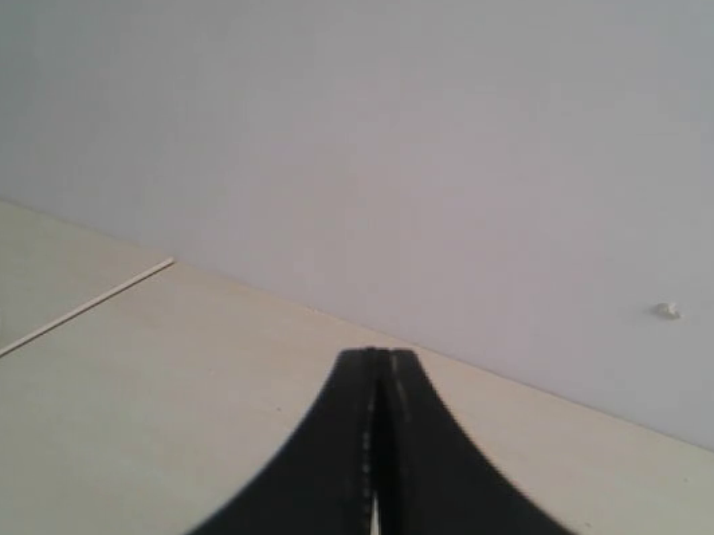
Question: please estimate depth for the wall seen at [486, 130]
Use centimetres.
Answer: 57.5

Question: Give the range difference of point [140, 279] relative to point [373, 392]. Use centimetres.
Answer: 57.2

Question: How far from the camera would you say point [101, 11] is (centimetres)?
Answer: 63.3

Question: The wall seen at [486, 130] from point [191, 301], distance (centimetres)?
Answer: 32.7

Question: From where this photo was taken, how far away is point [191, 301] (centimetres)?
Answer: 65.8

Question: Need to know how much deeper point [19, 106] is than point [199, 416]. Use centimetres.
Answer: 20.6

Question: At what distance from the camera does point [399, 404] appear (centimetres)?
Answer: 9.5

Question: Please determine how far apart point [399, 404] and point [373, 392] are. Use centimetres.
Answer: 0.5

